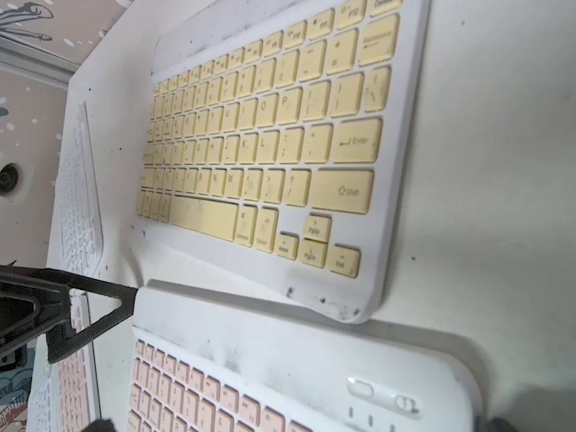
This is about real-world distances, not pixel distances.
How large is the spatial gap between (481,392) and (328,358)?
2.20 inches

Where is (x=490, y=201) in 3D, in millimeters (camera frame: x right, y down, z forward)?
(58, -4, 104)

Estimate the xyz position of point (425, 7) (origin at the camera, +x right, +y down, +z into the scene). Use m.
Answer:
(0.047, -0.066, 0.127)

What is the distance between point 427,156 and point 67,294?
17.8cm

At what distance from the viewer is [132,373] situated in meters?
0.280

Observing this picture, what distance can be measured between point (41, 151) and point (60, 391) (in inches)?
16.31

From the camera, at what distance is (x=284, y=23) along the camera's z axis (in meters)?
0.181

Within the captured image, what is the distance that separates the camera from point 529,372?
92 millimetres

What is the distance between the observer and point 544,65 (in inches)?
3.87

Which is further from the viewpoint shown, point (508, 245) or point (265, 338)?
point (265, 338)

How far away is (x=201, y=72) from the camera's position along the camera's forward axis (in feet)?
0.801

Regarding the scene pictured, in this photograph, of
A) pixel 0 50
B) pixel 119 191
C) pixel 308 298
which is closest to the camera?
pixel 308 298

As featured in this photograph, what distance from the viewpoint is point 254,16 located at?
20.2 cm

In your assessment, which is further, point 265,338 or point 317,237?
point 265,338

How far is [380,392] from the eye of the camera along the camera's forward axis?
4.75 inches

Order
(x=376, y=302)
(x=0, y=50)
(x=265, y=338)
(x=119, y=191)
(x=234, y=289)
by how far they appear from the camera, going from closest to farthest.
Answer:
(x=376, y=302) < (x=265, y=338) < (x=234, y=289) < (x=119, y=191) < (x=0, y=50)

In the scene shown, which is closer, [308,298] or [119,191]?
[308,298]

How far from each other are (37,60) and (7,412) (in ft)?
1.833

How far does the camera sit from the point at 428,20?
12.6 centimetres

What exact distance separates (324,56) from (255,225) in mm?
78

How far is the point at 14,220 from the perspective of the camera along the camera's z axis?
0.639 m

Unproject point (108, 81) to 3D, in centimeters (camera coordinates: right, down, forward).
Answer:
(-20.7, -14.5, 43.7)
